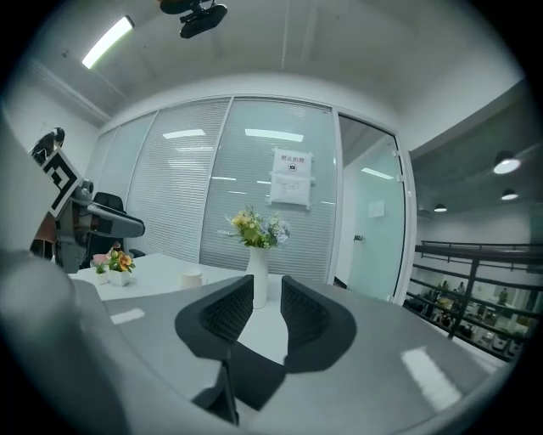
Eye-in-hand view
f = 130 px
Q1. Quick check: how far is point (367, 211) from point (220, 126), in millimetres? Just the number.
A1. 2081

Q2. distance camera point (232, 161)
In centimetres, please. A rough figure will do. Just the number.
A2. 100

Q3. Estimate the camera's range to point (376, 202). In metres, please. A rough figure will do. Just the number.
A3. 1.40

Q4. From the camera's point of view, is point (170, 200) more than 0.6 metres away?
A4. yes

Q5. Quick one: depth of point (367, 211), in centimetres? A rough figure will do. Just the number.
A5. 156

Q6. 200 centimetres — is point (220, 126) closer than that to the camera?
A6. yes

